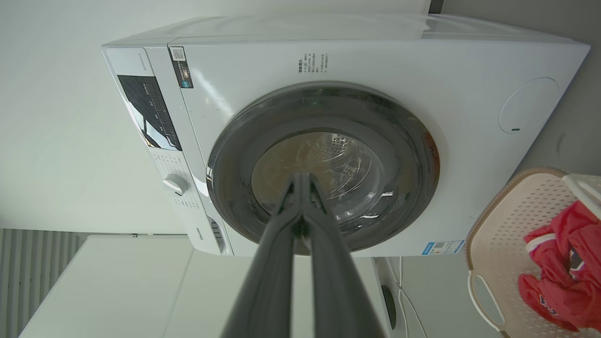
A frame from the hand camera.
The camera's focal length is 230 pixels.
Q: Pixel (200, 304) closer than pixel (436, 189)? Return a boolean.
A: false
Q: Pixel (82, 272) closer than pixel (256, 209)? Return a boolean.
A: false
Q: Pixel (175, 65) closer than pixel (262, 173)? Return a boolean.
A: true
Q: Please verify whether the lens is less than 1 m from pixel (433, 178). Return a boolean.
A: true
